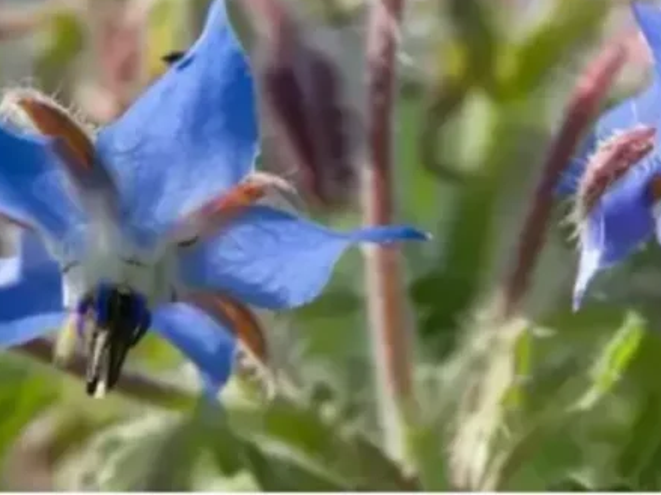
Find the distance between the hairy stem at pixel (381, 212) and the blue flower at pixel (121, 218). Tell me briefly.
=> Somewhere around 0.02 meters.
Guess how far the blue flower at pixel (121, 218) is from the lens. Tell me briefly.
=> 0.16 meters from the camera.
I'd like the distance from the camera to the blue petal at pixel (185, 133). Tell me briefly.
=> 0.15 meters, roughly.
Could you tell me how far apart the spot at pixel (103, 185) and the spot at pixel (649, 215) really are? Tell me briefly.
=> About 0.03 meters apart.
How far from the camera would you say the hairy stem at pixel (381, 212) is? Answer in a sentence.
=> Its depth is about 0.17 meters.
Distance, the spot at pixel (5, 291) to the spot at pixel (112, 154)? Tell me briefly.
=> ~0.01 meters
